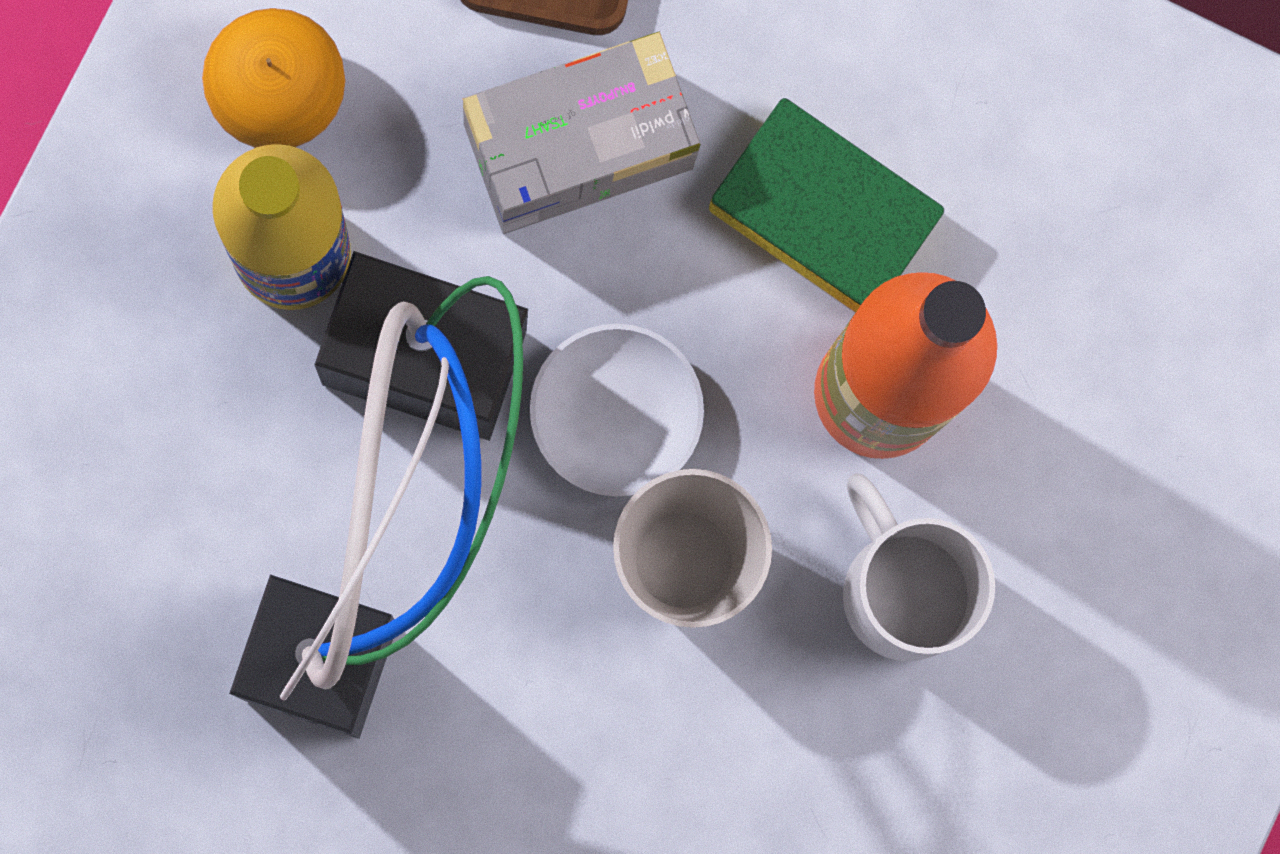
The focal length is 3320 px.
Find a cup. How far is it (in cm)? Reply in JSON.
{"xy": [692, 548], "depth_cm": 185.8}
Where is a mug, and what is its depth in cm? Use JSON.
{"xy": [914, 581], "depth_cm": 186.2}
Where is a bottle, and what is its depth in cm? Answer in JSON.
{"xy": [282, 226], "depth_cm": 170.1}
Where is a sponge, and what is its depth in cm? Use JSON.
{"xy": [824, 206], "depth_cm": 185.5}
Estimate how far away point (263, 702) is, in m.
1.73
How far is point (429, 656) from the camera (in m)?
1.85
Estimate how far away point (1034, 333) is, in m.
1.89
